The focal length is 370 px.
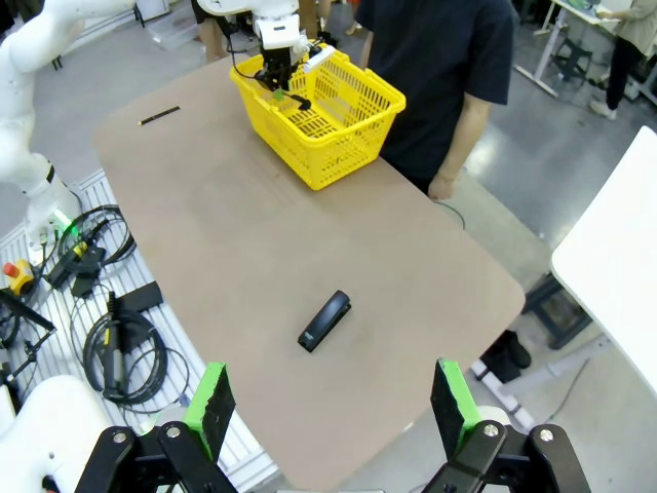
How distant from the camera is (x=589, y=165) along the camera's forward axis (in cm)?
230.0

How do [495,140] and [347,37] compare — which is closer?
[495,140]

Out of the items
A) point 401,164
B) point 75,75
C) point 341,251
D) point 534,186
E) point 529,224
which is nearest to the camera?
point 341,251

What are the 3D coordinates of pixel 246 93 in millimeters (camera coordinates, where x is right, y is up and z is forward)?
(-185, 362, 771)

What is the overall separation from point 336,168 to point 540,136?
236.7 centimetres

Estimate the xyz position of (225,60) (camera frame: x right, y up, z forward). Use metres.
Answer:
(-0.359, 0.675, 1.136)

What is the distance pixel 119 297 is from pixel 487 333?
85.7cm

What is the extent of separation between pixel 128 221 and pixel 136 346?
0.959 feet

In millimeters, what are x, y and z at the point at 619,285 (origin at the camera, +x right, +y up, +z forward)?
(745, -76, 748)

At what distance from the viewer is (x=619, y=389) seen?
1479 mm

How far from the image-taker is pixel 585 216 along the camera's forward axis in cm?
85.4

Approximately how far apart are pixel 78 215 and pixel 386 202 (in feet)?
2.921

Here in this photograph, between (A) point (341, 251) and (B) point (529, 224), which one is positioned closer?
(A) point (341, 251)

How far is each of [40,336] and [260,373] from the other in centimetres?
66.7

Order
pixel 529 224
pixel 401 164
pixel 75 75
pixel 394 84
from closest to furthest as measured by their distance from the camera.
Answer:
pixel 394 84 → pixel 401 164 → pixel 529 224 → pixel 75 75

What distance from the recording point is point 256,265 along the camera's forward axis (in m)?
0.735

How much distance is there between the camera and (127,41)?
2.959m

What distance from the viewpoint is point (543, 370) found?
113.3cm

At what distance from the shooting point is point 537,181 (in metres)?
2.166

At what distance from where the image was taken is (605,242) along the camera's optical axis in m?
0.813

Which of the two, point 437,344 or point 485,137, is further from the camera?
point 485,137

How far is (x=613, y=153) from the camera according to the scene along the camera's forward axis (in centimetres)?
240.8

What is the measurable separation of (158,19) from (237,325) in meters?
4.085
